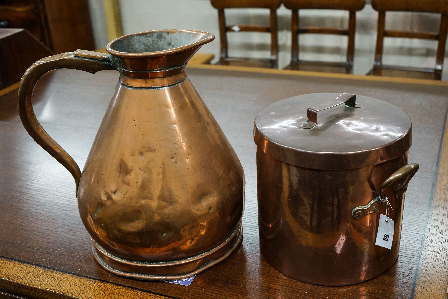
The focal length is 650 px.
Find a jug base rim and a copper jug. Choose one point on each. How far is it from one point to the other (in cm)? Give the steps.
Jug base rim: pixel (164, 267), depth ≈ 105.9 cm
Copper jug: pixel (151, 161), depth ≈ 98.4 cm
Offset across the image ≈ 17.5 cm
Depth offset = 105.9 - 98.4 = 7.5 cm
Straight-line distance = √(offset across the image² + depth offset²) = √(17.5² + 7.5²) = 19.0 cm
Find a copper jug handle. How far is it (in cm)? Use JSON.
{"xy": [26, 98], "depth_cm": 104.4}
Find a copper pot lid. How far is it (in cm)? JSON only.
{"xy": [333, 130], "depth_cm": 98.1}
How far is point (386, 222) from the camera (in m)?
1.003
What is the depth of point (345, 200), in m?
0.960
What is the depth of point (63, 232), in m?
1.235
